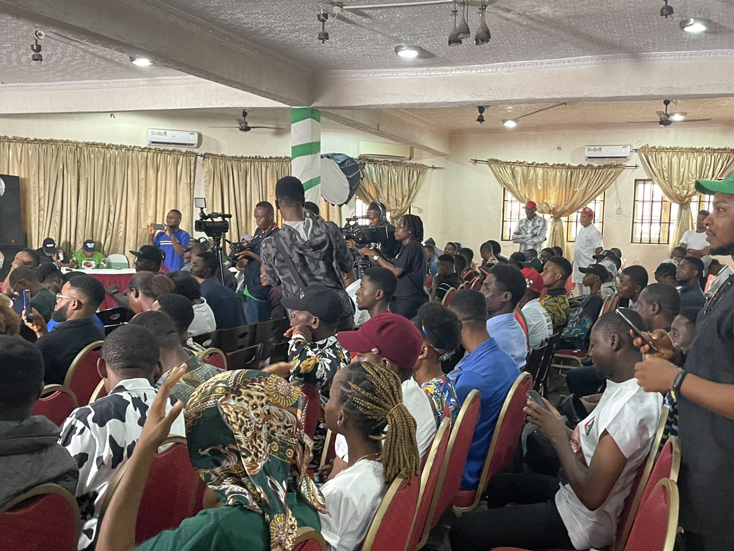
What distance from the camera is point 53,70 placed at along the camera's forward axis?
27.3 feet

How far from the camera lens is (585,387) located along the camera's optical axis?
425 cm

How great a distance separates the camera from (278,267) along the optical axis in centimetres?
442

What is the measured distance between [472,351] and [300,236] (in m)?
1.60

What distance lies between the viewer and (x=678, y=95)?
6.79 metres

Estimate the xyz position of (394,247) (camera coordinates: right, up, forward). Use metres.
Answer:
(0.25, 0.24, 6.35)

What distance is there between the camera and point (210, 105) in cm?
826

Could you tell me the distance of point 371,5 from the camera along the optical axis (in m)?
5.56

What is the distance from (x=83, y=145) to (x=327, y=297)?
938cm

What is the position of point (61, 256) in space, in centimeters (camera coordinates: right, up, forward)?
(-427, 26, 1020)

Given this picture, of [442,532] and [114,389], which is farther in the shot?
[442,532]

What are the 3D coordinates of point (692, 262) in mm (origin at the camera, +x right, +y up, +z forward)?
(2803, 116, 6040)

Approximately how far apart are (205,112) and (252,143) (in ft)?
4.64

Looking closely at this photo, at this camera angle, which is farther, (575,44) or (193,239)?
(193,239)

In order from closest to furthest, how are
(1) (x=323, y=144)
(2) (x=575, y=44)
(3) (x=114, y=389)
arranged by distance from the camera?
1. (3) (x=114, y=389)
2. (2) (x=575, y=44)
3. (1) (x=323, y=144)

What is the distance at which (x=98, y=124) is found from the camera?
37.1 feet

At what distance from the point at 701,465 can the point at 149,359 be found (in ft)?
5.07

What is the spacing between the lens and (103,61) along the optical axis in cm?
768

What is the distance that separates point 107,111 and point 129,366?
7404mm

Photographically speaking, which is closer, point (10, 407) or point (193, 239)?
point (10, 407)

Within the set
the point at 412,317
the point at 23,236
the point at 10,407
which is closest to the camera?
the point at 10,407

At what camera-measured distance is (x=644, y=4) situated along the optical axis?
5.35 metres

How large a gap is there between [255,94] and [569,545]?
6340mm
